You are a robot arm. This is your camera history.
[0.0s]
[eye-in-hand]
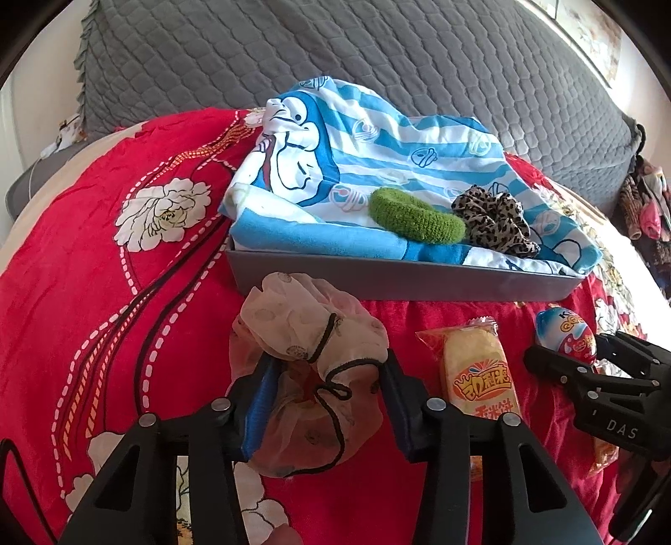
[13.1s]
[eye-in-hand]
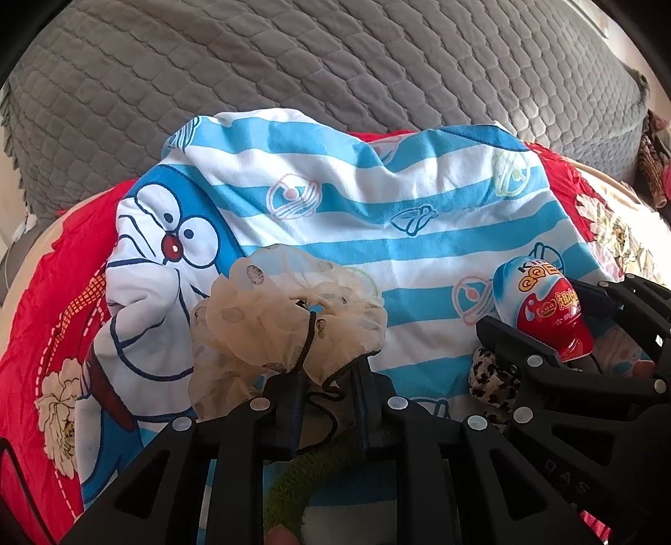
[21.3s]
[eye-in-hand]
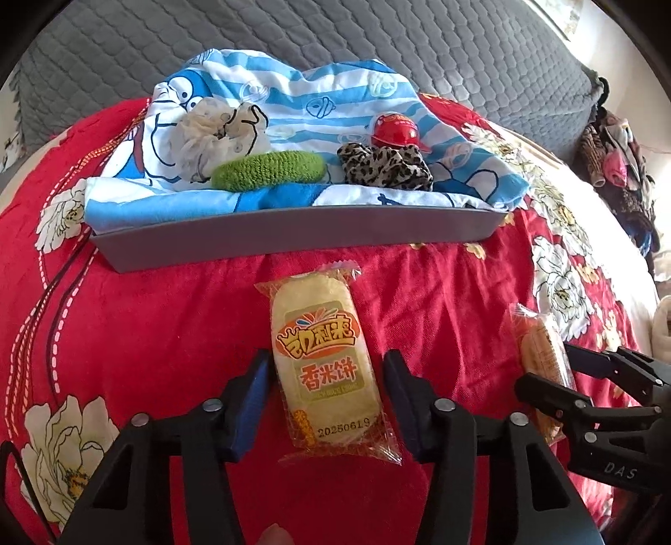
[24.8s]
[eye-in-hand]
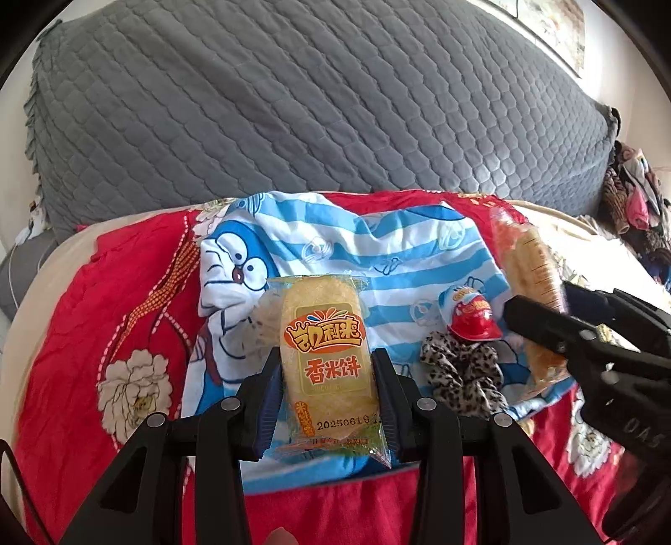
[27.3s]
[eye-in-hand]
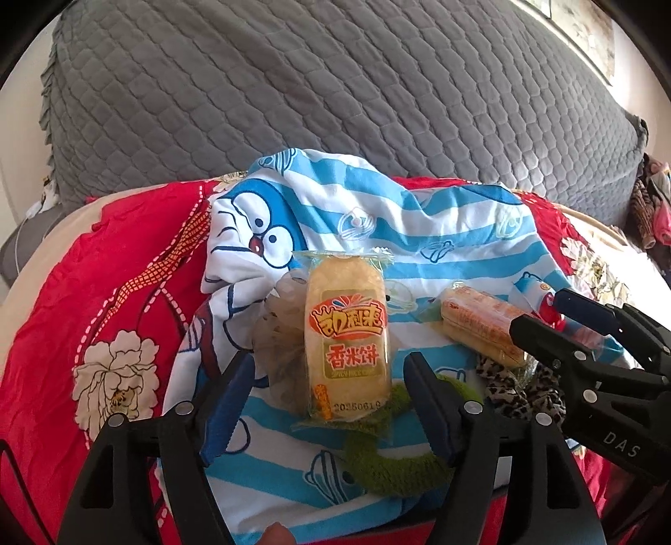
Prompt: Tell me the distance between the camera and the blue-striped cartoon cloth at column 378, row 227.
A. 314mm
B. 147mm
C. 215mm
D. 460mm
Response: C

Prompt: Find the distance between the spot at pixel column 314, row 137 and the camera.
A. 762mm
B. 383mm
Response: B

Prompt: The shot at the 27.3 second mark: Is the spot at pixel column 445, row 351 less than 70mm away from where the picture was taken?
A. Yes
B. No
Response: B

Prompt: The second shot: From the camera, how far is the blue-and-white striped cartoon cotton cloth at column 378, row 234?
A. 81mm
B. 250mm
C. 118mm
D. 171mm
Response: D

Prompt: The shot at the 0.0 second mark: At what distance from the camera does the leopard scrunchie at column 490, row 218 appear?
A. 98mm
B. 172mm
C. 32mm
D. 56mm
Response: B

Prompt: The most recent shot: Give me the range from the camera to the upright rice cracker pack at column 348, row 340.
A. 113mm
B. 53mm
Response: A

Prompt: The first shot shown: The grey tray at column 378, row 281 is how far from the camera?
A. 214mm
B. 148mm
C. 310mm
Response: B

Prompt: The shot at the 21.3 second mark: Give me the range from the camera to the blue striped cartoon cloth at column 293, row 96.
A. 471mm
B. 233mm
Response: B

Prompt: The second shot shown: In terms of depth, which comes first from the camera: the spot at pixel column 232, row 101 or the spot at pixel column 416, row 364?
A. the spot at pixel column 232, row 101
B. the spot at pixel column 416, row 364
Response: B

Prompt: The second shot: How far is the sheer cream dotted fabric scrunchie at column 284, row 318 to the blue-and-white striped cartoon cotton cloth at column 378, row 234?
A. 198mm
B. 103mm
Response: B

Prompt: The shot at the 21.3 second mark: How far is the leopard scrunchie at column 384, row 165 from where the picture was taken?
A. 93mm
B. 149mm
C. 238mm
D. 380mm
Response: B

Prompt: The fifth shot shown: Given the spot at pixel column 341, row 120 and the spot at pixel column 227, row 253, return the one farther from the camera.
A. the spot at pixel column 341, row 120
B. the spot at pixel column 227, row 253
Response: A

